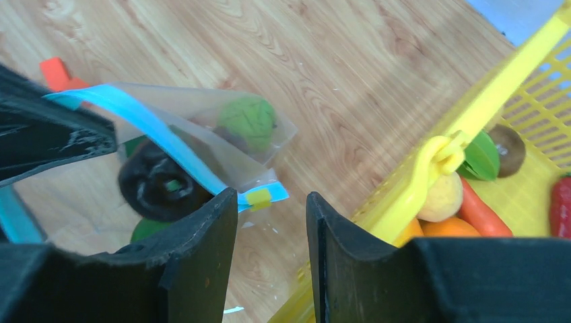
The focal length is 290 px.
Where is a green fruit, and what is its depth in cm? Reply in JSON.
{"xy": [246, 117], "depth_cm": 33.0}
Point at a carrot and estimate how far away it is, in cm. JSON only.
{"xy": [477, 213], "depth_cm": 35.0}
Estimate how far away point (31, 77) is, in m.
0.386
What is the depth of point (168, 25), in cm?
42.3
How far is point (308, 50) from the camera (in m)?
0.435
